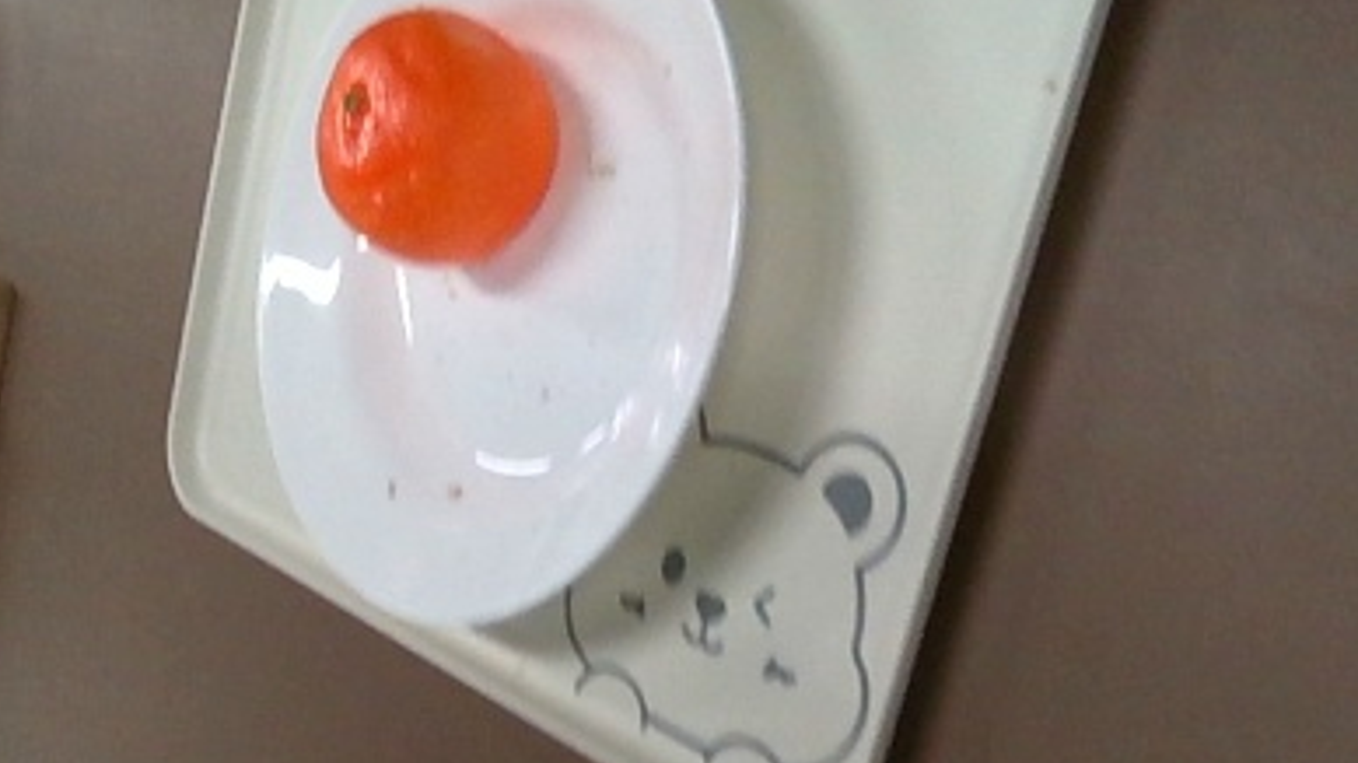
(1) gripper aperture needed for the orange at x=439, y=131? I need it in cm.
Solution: ~7.2 cm
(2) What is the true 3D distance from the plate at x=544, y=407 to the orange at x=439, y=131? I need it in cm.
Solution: ~9.0 cm
